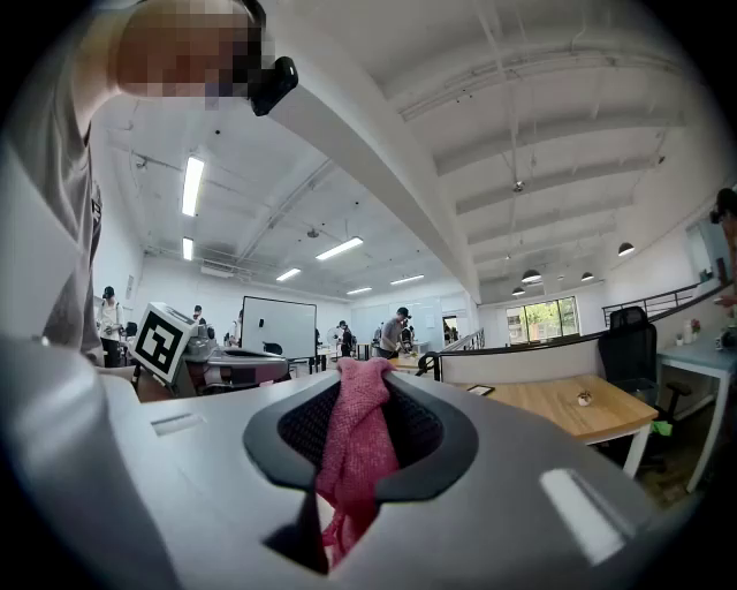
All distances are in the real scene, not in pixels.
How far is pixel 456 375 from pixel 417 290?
501.2cm

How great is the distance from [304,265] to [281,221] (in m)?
2.46

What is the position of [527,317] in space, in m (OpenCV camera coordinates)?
(5.490, 0.965, 4.677)

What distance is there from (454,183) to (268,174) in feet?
10.50

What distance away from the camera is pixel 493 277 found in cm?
585.9

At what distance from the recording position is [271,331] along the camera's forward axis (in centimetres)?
228.7

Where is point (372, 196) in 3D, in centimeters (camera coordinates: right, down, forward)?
(9.1, -174.5, 304.1)

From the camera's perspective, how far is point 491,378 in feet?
3.65

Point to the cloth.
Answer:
(356, 443)

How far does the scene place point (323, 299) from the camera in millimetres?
6337

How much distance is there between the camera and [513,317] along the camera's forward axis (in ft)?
16.47

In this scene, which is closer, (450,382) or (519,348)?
(519,348)

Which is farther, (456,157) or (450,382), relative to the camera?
(456,157)

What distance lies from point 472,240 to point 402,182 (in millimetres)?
4360

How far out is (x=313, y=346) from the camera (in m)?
2.78

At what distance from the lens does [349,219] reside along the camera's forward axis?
12.101ft

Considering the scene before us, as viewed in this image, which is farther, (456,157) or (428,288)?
(428,288)

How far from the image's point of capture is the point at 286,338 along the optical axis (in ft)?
8.00
